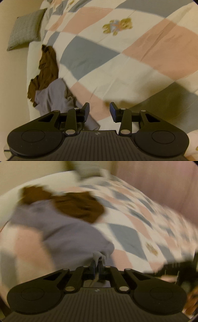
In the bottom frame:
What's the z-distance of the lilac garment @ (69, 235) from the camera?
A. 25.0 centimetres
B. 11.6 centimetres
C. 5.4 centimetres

A. 25.0 centimetres

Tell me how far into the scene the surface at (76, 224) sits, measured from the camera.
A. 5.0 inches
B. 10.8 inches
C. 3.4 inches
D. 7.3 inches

B. 10.8 inches

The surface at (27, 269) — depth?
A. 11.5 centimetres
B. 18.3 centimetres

B. 18.3 centimetres

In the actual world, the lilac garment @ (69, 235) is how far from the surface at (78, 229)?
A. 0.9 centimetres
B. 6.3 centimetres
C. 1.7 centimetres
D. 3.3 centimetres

D. 3.3 centimetres

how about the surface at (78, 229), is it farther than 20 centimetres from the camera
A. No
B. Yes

B. Yes

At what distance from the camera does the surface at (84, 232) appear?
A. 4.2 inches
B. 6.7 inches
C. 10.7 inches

C. 10.7 inches

